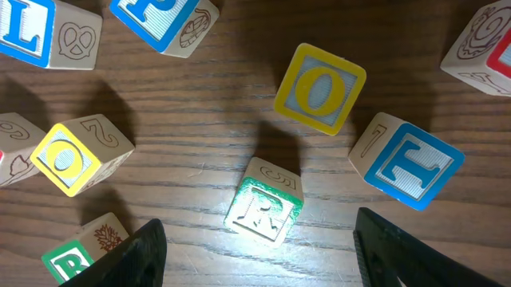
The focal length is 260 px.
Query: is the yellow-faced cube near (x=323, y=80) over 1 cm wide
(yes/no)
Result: yes
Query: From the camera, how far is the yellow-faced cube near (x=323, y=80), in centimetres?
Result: 10.3 cm
